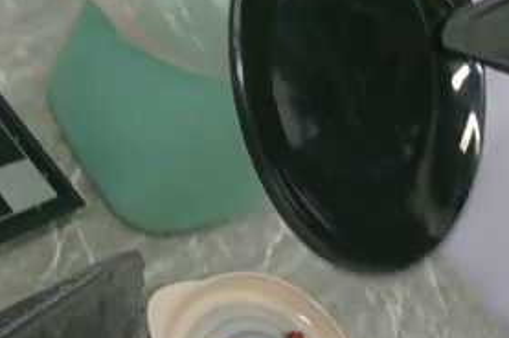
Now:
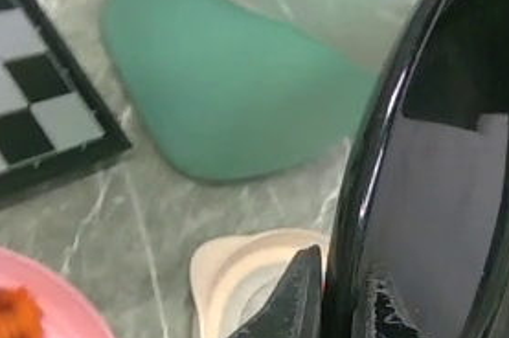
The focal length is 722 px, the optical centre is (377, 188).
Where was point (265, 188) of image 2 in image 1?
[212, 237]
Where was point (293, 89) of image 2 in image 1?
[232, 140]
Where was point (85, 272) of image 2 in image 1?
hidden
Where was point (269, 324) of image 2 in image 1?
on the gripper
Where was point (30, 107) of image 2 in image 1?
out of view
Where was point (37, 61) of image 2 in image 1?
out of view
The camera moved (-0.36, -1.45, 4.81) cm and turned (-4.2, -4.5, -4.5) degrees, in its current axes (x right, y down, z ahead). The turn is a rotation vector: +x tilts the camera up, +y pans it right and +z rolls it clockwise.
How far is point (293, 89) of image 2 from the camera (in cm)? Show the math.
Same point in image 1: (232, 140)
Lens distortion: small
Without the rotation = (232, 140) rotated by (4.2, 4.5, 4.5) degrees = (295, 78)
Disparity in y = 78 − 89 = -11 px
Pixels from centre = 78 − 188 = -110 px
Depth = (focal length × move down − pixels from centre × move ahead) ÷ disparity = (722 × (-1.45) − (-110) × 4.81) ÷ (-11) = (-1046.9 − (-529.1)) ÷ (-11) = -517.8 ÷ (-11) = 47.1 cm
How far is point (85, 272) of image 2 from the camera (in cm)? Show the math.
Same point in image 1: hidden, so can't triangulate
Estimated depth ≈ 46.4 cm
